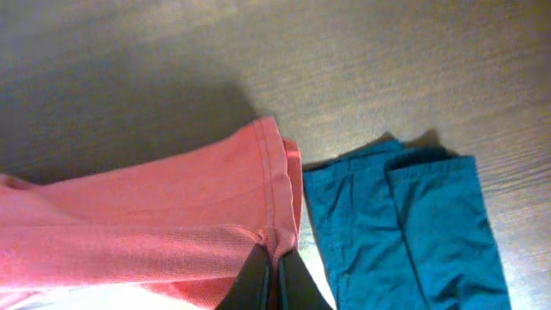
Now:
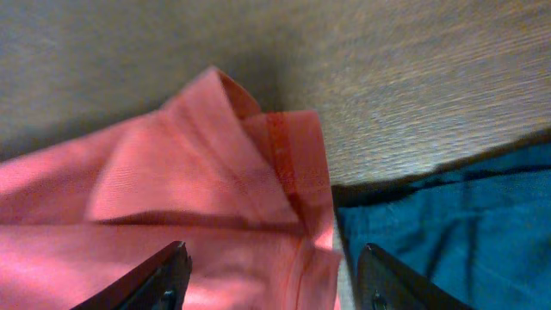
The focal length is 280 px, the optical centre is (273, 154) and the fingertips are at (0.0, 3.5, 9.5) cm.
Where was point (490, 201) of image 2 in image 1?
[357, 167]
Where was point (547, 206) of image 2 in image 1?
[376, 168]
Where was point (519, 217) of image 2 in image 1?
[367, 173]
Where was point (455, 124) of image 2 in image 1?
[345, 138]
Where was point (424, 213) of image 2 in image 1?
[334, 174]
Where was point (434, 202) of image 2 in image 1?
[337, 169]
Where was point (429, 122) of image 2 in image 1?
[335, 138]
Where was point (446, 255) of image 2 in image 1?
[343, 190]
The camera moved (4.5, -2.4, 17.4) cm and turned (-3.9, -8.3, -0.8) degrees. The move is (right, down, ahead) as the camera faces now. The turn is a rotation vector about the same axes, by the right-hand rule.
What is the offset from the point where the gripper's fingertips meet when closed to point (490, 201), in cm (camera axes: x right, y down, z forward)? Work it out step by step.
Same point in image 1: (357, 167)
Lens distortion: small
Corrected for the turn = (357, 167) rotated by (3.9, 8.3, 0.8) degrees = (403, 150)
Parallax in x = 403 - 490 = -87 px
Pixels from centre = 403 - 273 = 130 px
Depth = (focal length * move right - pixels from centre * move ahead) / parallax = (280 * 4.5 - 130 * 17.4) / (-87) = (1260 - 2262) / (-87) = -1002 / (-87) = 11.5 cm
Right of the camera = (x - centre x) * depth / focal length = (490 - 273) * 11.5 / 280 = 8.9 cm
Down from the camera = (y - centre y) * depth / focal length = (201 - 154) * 11.5 / 280 = 1.9 cm
From the fingertips = (right, down, depth) - fingertips = (8.9, 1.9, 11.5) - (0.0, 3.5, 9.5) = (8.9, -1.6, 2.0) cm
Between the fingers? no
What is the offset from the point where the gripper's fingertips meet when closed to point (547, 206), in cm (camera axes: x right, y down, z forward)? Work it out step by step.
Same point in image 1: (376, 168)
Lens distortion: small
Corrected for the turn = (376, 168) rotated by (3.9, 8.3, 0.8) degrees = (425, 151)
Parallax in x = 425 - 547 = -122 px
Pixels from centre = 425 - 273 = 152 px
Depth = (focal length * move right - pixels from centre * move ahead) / parallax = (280 * 4.5 - 152 * 17.4) / (-122) = (1260 - 2644.8) / (-122) = -1384.8 / (-122) = 11.4 cm
Right of the camera = (x - centre x) * depth / focal length = (547 - 273) * 11.4 / 280 = 11.2 cm
Down from the camera = (y - centre y) * depth / focal length = (206 - 154) * 11.4 / 280 = 2.1 cm
From the fingertips = (right, down, depth) - fingertips = (11.2, 2.1, 11.4) - (0.0, 3.5, 9.5) = (11.2, -1.4, 1.9) cm
Between the fingers? no
